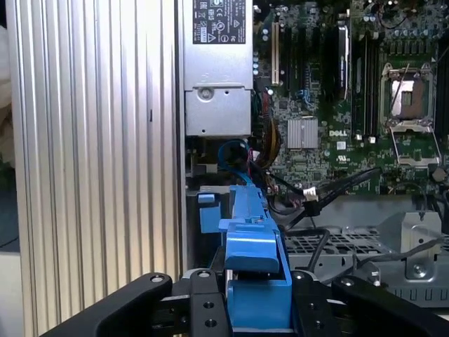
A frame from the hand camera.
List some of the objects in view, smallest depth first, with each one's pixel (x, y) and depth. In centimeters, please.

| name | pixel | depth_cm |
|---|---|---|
| black cable | [325, 233] | 24.6 |
| black cable | [346, 183] | 26.9 |
| black cable | [394, 256] | 29.9 |
| black cable | [297, 191] | 30.4 |
| blue cable | [222, 163] | 34.1 |
| blue cable | [304, 94] | 39.1 |
| green motherboard | [351, 89] | 39.9 |
| CPU socket | [407, 99] | 40.2 |
| black cable | [287, 211] | 41.4 |
| black cable | [436, 207] | 42.0 |
| metal computer case | [97, 138] | 43.0 |

